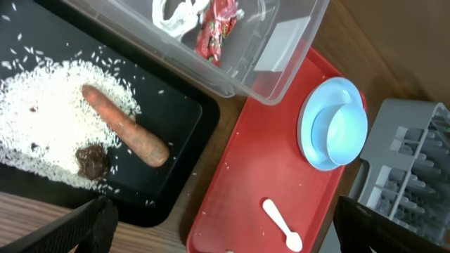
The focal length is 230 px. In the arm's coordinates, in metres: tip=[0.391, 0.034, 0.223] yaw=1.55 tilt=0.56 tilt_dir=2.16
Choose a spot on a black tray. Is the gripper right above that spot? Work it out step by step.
Black tray: at (180, 111)
Where the gripper would land: (146, 131)
Gap right in the image ≈ 0.050 m
Gap up in the image ≈ 0.021 m
Image right, in the arm's axes = (cos(yaw), sin(yaw)) = (cos(1.55), sin(1.55)) = (0.021, 1.000)
Image up, in the arm's axes = (-sin(yaw), cos(yaw)) = (-1.000, 0.021)
Move = gap right · image right + gap up · image up = 0.050 · (0.021, 1.000) + 0.021 · (-1.000, 0.021) = (-0.020, 0.050) m
Goal = tip + move = (0.391, 0.034) + (-0.020, 0.050) = (0.371, 0.084) m
Distance to move = √((-0.020)² + 0.050²) = 0.054 m
Lined up (within 0.02 m)? 0.054 ≥ 0.02, so no
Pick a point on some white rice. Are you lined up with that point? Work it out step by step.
White rice: at (65, 126)
Where the gripper would land: (146, 131)
Gap right in the image ≈ -0.087 m
Gap up in the image ≈ 0.007 m
Image right, in the arm's axes = (cos(yaw), sin(yaw)) = (cos(1.55), sin(1.55)) = (0.021, 1.000)
Image up, in the arm's axes = (-sin(yaw), cos(yaw)) = (-1.000, 0.021)
Move = gap right · image right + gap up · image up = -0.087 · (0.021, 1.000) + 0.007 · (-1.000, 0.021) = (-0.009, -0.087) m
Goal = tip + move = (0.391, 0.034) + (-0.009, -0.087) = (0.382, -0.053) m
Distance to move = √((-0.009)² + (-0.087)²) = 0.087 m
Lined up (within 0.02 m)? 0.087 ≥ 0.02, so no
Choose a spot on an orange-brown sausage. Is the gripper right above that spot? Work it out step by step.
Orange-brown sausage: at (149, 147)
Where the gripper would land: (146, 131)
Gap right in the image ≈ 0.001 m
Gap up in the image ≈ -0.020 m
Image right, in the arm's axes = (cos(yaw), sin(yaw)) = (cos(1.55), sin(1.55)) = (0.021, 1.000)
Image up, in the arm's axes = (-sin(yaw), cos(yaw)) = (-1.000, 0.021)
Move = gap right · image right + gap up · image up = 0.001 · (0.021, 1.000) + (-0.020) · (-1.000, 0.021) = (0.020, 0.001) m
Goal = tip + move = (0.391, 0.034) + (0.020, 0.001) = (0.411, 0.035) m
Distance to move = √(0.020² + 0.001²) = 0.02002 m
Lined up (within 0.02 m)? 0.02002 ≥ 0.02, so no
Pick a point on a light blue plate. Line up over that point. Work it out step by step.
Light blue plate: at (335, 92)
Where the gripper would land: (146, 131)
Gap right in the image ≈ 0.362 m
Gap up in the image ≈ 0.051 m
Image right, in the arm's axes = (cos(yaw), sin(yaw)) = (cos(1.55), sin(1.55)) = (0.021, 1.000)
Image up, in the arm's axes = (-sin(yaw), cos(yaw)) = (-1.000, 0.021)
Move = gap right · image right + gap up · image up = 0.362 · (0.021, 1.000) + 0.051 · (-1.000, 0.021) = (-0.043, 0.363) m
Goal = tip + move = (0.391, 0.034) + (-0.043, 0.363) = (0.348, 0.397) m
Distance to move = √((-0.043)² + 0.363²) = 0.366 m
Lined up before moving (within 0.02 m)? 0.366 ≥ 0.02, so no
